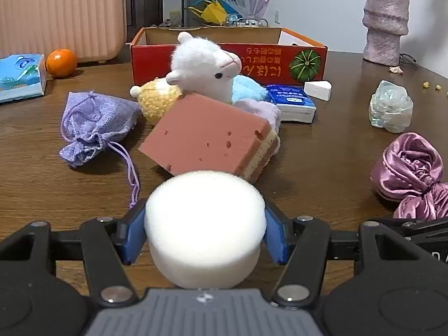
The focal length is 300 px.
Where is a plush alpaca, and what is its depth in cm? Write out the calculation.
Location: (204, 69)
Opposite edges: (172, 58), (235, 76)
Size in pixels = sqrt((235 - 172)^2 + (76 - 58)^2) = 66 px
True size ≈ 5.8 cm
Distance = focal length * true size / size in pixels = 300 * 5.8 / 66 = 26.4 cm
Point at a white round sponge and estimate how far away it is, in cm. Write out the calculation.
Location: (204, 219)
Opposite edges: (146, 230), (265, 228)
Size in pixels = sqrt((265 - 146)^2 + (230 - 228)^2) = 119 px
True size ≈ 5.1 cm
Distance = focal length * true size / size in pixels = 300 * 5.1 / 119 = 12.9 cm
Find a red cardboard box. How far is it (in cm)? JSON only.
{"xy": [274, 54], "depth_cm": 46.7}
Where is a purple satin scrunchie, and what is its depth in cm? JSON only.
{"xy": [406, 175], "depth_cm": 19.1}
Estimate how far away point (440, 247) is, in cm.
11.1
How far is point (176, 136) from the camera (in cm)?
24.7
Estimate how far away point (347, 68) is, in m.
0.637
